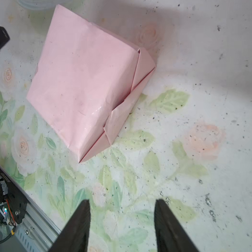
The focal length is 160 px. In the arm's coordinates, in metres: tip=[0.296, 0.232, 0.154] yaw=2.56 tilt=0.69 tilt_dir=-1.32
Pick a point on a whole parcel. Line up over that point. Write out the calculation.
Whole parcel: at (82, 83)
Where the gripper would land: (175, 154)
Offset right in the image ~ -0.085 m
Offset up in the image ~ 0.083 m
Image right, in the arm's axes = (cos(yaw), sin(yaw)) = (cos(2.56), sin(2.56)) = (-0.836, 0.549)
Image up, in the arm's axes = (-sin(yaw), cos(yaw)) = (-0.549, -0.836)
Move = offset right * image right + offset up * image up = -0.085 * (-0.836, 0.549) + 0.083 * (-0.549, -0.836) = (0.025, -0.116) m
New position = tip + move = (0.296, 0.232) + (0.025, -0.116) = (0.321, 0.116) m
Distance to move = sqrt(0.025**2 + (-0.116)**2) = 0.119 m
Lined up before the move (within 0.02 m)? 0.119 >= 0.02, so no
